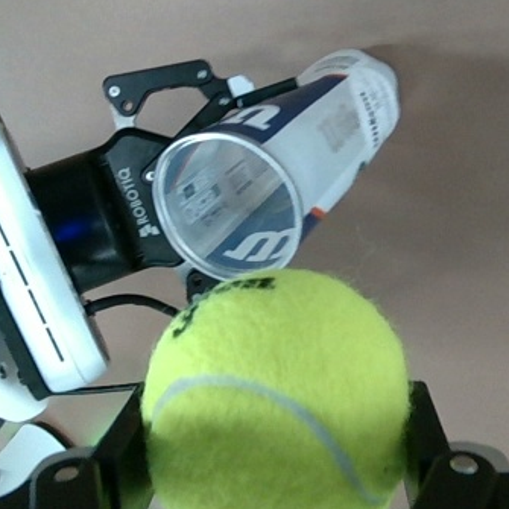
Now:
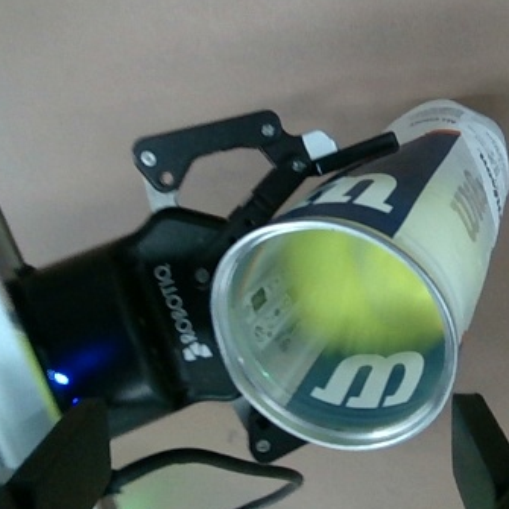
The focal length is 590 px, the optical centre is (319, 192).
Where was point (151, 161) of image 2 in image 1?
[116, 93]
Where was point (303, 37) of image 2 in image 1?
[248, 0]
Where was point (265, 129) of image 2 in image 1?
[200, 74]
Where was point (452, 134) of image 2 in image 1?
[338, 77]
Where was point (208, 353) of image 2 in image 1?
[157, 231]
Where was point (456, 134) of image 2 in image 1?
[342, 77]
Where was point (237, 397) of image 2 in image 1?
[178, 262]
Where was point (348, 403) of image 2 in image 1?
[248, 259]
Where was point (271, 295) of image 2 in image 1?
[199, 189]
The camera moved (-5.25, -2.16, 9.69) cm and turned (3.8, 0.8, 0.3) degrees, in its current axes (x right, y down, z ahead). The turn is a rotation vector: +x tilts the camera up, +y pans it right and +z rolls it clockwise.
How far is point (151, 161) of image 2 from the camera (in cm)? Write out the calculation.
Match in image 1: (116, 93)
Lens distortion: small
With the camera's turn undone = (116, 93) rotated by (-3.8, -0.8, -0.3) degrees = (108, 134)
Parallax in x = 108 - 151 = -43 px
Pixels from centre = 108 - 319 = -211 px
Depth = (focal length * move right - pixels from centre * move ahead) / parallax = (590 * (-5.25) - (-211) * 9.69) / (-43) = (-3097.5 - (-2044.59)) / (-43) = -1052.91 / (-43) = 24.5 cm
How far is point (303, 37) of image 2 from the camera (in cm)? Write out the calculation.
Match in image 1: (248, 0)
Lens distortion: small
With the camera's turn undone = (248, 0) rotated by (-3.8, -0.8, -0.3) degrees = (240, 43)
Parallax in x = 240 - 303 = -63 px
Pixels from centre = 240 - 319 = -79 px
Depth = (focal length * move right - pixels from centre * move ahead) / parallax = (590 * (-5.25) - (-79) * 9.69) / (-63) = (-3097.5 - (-765.51)) / (-63) = -2331.99 / (-63) = 37.0 cm
